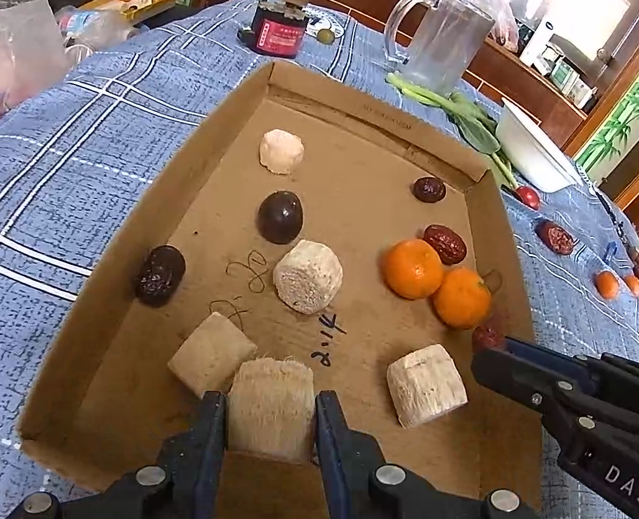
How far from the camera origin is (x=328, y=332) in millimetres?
179

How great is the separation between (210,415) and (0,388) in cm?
9.3

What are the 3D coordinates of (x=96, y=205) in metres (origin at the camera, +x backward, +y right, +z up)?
(-0.175, -0.116, 0.031)

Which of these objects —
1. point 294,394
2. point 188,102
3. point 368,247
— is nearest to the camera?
point 294,394

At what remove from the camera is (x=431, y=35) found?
15.65 inches

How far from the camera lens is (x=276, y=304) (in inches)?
6.98

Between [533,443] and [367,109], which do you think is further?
[367,109]

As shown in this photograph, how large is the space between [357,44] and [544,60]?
2.441 feet

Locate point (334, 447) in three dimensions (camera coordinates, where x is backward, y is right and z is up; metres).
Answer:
(-0.087, 0.005, -0.046)

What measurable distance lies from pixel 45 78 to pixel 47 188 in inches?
21.75

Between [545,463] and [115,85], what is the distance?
390 millimetres

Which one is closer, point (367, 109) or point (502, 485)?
point (502, 485)

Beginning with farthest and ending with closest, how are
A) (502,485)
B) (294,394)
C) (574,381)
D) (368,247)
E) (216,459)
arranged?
(368,247)
(502,485)
(574,381)
(294,394)
(216,459)

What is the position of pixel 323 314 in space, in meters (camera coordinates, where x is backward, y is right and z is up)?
(-0.184, 0.002, -0.027)

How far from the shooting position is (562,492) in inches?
6.93

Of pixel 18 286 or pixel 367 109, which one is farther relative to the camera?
pixel 367 109

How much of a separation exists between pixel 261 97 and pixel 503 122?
0.309m

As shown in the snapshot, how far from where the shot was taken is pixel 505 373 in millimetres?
148

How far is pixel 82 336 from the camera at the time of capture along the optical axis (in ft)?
0.369

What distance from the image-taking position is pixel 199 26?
1.129 feet

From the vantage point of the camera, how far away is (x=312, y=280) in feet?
0.540

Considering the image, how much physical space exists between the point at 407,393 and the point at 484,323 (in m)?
0.109

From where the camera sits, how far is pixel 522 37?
2.646ft
